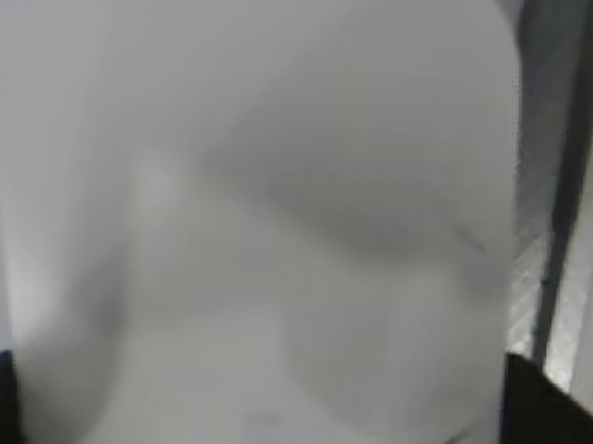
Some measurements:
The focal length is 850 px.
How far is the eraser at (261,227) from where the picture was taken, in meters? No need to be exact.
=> 0.10
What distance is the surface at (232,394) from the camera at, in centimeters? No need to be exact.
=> 10
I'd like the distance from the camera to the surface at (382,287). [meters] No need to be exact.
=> 0.10
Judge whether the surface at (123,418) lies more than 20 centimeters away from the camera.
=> nope
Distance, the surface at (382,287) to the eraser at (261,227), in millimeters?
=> 16
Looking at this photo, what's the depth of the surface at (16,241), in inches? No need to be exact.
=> 4
